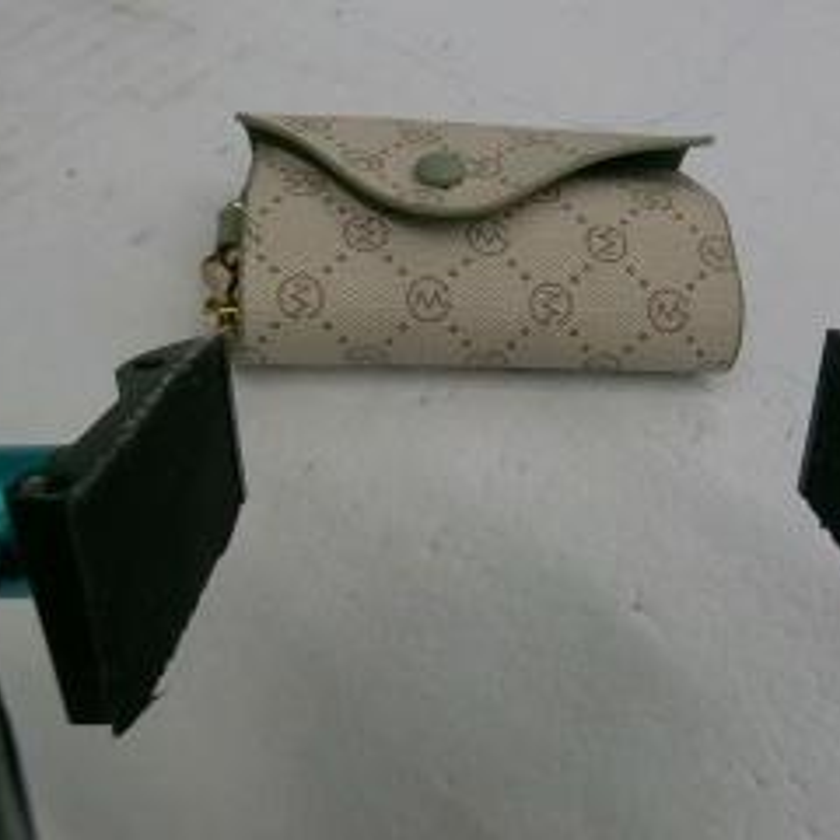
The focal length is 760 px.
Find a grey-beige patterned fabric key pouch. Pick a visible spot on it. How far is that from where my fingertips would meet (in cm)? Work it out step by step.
Where the fingertips would meet: at (521, 463), depth ≈ 11.2 cm
Grey-beige patterned fabric key pouch: at (439, 243), depth ≈ 14.7 cm
Forward = object depth − fingertip depth = 14.7 − 11.2 = 3.5 cm
Right of the fingertips ≈ -1.3 cm
Down from the fingertips ≈ -4.0 cm
Distance = √(forward² + right² + down²) = √(3.5² + (-1.3)² + (-4.0)²) = 5.5 cm
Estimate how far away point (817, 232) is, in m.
0.20
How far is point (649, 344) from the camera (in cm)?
15.4
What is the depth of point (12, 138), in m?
0.19
